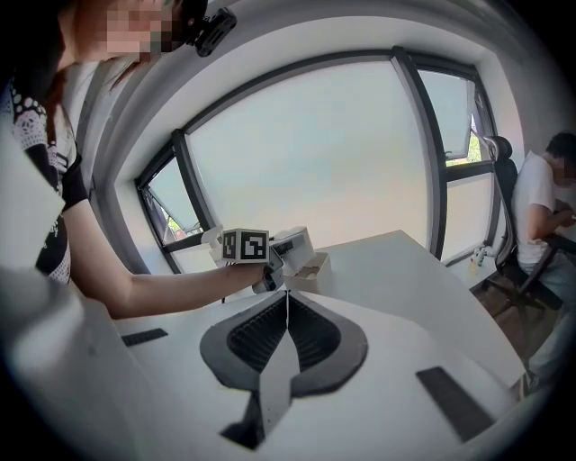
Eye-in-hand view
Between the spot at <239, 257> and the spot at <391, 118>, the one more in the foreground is the spot at <239, 257>.
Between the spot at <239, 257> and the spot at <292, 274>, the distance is 7.0 in.
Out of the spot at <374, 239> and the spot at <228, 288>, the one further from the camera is the spot at <374, 239>.
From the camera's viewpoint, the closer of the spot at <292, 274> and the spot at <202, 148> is the spot at <292, 274>.
